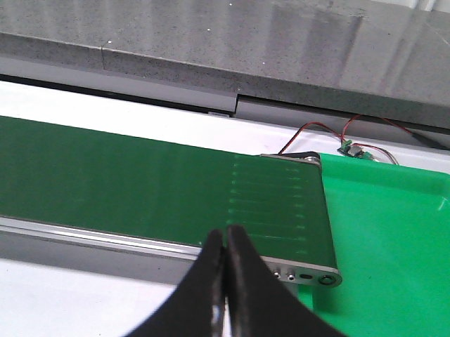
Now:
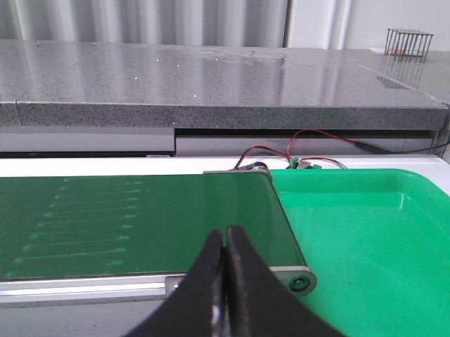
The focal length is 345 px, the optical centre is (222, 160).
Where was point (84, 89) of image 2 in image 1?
[160, 39]
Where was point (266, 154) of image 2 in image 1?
[321, 129]
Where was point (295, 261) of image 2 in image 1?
[329, 261]
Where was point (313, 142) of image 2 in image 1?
[371, 126]
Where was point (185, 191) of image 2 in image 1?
[244, 171]
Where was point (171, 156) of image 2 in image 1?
[230, 116]
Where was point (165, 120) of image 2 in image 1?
[232, 85]
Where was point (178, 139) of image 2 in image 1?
[239, 102]
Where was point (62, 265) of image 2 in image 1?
[144, 225]
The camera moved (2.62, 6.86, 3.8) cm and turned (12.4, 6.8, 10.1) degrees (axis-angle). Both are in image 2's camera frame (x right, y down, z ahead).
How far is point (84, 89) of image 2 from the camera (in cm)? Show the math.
Match in image 1: (160, 39)
Lens distortion: small
Corrected for the turn = (160, 39) rotated by (-12.4, -6.8, -10.1) degrees = (107, 131)
Parallax in y = 131 - 89 = 42 px
Pixels from centre = 131 - 160 = -29 px
Depth = (focal length × move down - pixels from centre × move ahead) / parallax = (345 × 6.86 - (-29) × 3.8) / 42 = (2366.7 - (-110.2)) / 42 = 2476.9 / 42 = 59.0 cm
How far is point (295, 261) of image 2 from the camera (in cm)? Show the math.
Match in image 1: (329, 261)
Lens distortion: small
Corrected for the turn = (329, 261) rotated by (-12.4, -6.8, -10.1) degrees = (316, 325)
Parallax in y = 325 - 261 = 64 px
Pixels from centre = 325 - 160 = 165 px
Depth = (focal length × move down - pixels from centre × move ahead) / parallax = (345 × 6.86 - 165 × 3.8) / 64 = (2366.7 - 627) / 64 = 1739.7 / 64 = 27.2 cm
